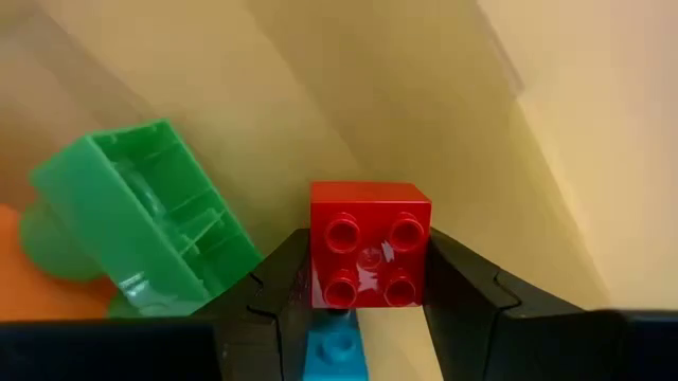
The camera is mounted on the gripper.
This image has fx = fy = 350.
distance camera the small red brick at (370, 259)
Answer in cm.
9.4 centimetres
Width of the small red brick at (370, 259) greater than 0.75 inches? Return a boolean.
true
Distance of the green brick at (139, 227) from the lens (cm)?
7.7 centimetres
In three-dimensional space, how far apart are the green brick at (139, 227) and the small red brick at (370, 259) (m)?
0.057 metres
